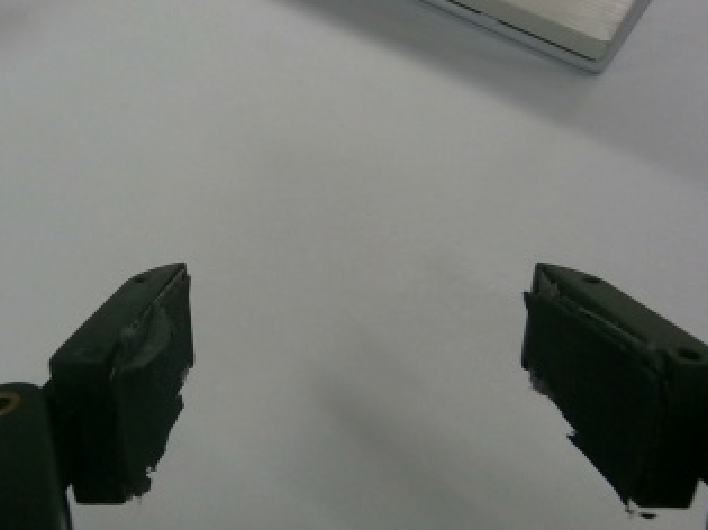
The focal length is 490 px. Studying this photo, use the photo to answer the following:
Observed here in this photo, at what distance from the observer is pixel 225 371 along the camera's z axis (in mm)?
157

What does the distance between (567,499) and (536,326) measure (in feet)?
0.274

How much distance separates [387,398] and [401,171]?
0.306 feet

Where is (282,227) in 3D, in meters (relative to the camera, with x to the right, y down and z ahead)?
(-0.028, -0.014, 0.185)

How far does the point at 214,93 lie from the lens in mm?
215

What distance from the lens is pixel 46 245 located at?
0.171m

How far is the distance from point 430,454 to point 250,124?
0.148 meters

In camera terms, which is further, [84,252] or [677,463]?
[84,252]

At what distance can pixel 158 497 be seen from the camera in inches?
5.40

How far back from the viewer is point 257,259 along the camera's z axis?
0.177m

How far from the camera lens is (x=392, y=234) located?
0.188 metres

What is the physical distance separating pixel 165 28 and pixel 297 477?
0.215 meters

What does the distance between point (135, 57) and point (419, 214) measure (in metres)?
0.152

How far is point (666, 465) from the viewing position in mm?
72

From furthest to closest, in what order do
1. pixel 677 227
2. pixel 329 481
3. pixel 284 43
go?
pixel 284 43 > pixel 677 227 > pixel 329 481

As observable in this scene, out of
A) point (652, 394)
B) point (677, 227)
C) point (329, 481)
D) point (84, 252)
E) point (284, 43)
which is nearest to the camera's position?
point (652, 394)

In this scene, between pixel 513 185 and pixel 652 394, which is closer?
pixel 652 394

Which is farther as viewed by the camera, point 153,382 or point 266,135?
point 266,135

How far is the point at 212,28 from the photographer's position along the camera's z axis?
0.775 ft

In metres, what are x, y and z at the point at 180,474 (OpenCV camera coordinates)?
(-0.051, 0.062, 0.141)

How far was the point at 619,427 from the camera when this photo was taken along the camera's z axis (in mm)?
77

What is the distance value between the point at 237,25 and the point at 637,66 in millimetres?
197

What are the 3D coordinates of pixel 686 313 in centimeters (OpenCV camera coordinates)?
(12.0, 1.8, 18.6)
